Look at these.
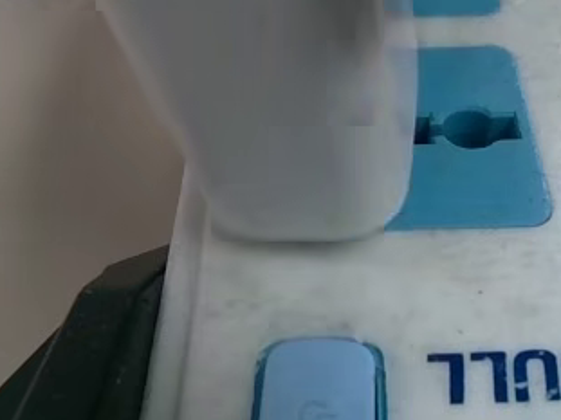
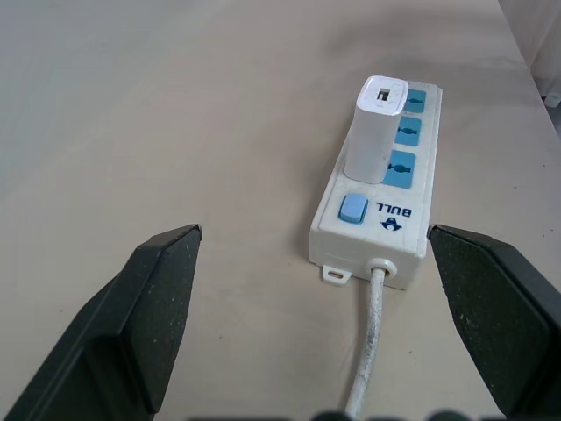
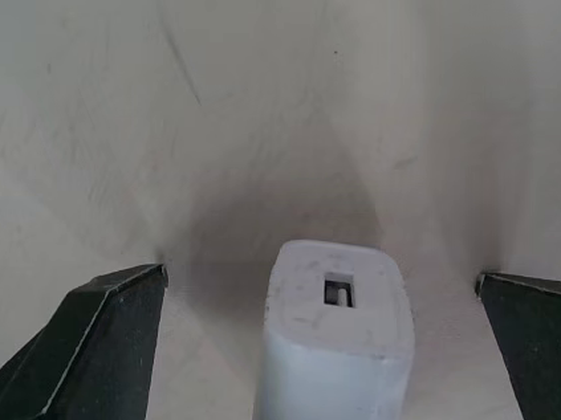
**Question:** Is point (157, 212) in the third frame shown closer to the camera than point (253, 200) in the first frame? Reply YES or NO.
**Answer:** NO

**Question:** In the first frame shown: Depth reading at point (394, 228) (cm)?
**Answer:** 8.3

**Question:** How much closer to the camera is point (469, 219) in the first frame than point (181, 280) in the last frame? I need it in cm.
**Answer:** 2.8

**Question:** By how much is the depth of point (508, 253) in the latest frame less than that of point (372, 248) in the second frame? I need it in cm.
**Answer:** 6.3

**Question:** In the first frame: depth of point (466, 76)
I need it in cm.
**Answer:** 9.6

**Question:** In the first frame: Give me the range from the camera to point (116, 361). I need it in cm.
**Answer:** 7.2

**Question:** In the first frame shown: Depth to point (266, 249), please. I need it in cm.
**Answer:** 8.2

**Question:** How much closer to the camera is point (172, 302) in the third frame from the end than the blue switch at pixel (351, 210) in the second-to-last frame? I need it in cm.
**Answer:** 9.3

